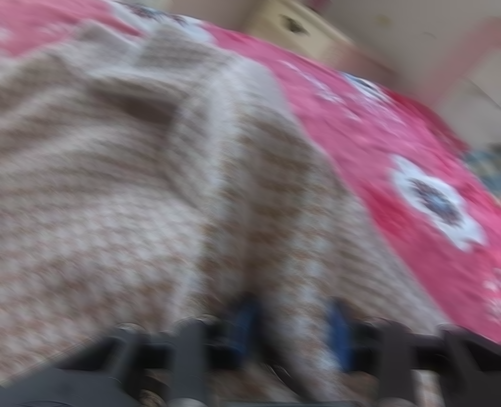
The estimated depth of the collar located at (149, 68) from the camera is 28.0 centimetres.
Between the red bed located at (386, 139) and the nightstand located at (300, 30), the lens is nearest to the red bed.
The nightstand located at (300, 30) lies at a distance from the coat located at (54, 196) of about 131.9 centimetres.
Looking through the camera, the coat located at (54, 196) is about 20.4 centimetres away.
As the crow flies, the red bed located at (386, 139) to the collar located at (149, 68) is 55.8 centimetres.
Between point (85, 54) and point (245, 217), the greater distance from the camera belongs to point (85, 54).
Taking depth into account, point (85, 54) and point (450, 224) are 59.7 centimetres apart.
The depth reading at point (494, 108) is 103.2 centimetres.
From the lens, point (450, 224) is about 54.8 centimetres away.
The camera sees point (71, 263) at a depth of 17.3 centimetres.
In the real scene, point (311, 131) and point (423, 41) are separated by 121.1 centimetres, point to point.
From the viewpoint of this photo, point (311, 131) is 50.4 centimetres away.
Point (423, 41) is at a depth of 131.6 centimetres.
